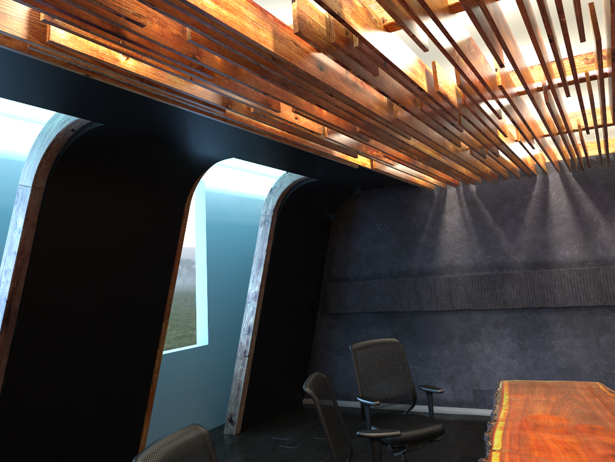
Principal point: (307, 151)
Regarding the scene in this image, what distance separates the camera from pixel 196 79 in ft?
9.45

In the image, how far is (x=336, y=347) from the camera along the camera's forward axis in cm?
784

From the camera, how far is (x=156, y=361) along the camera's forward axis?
5292 millimetres

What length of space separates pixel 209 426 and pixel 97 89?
17.6 ft

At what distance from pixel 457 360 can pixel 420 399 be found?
0.77 m

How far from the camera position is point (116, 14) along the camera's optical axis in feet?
6.88

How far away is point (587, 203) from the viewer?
256 inches

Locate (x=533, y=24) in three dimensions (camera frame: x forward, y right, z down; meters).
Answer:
(2.56, 1.10, -0.62)

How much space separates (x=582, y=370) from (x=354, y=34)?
19.0 feet

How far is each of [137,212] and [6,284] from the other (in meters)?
1.23

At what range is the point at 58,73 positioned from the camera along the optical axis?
115 inches

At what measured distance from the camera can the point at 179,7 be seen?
6.86 ft

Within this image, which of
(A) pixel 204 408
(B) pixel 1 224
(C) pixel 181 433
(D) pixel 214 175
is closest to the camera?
(C) pixel 181 433

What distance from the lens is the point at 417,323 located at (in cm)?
730

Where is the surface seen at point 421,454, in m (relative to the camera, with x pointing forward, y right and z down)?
(5.42, 1.17, 3.11)

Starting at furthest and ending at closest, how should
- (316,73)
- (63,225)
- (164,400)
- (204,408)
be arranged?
(204,408)
(164,400)
(63,225)
(316,73)

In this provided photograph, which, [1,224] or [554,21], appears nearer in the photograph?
[554,21]

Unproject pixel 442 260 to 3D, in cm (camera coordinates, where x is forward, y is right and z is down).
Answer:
(727, 187, 149)

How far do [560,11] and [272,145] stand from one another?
294 cm

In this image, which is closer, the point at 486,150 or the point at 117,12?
the point at 117,12

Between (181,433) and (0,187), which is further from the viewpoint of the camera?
(0,187)

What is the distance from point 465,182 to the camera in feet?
22.5

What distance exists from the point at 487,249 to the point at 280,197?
285cm
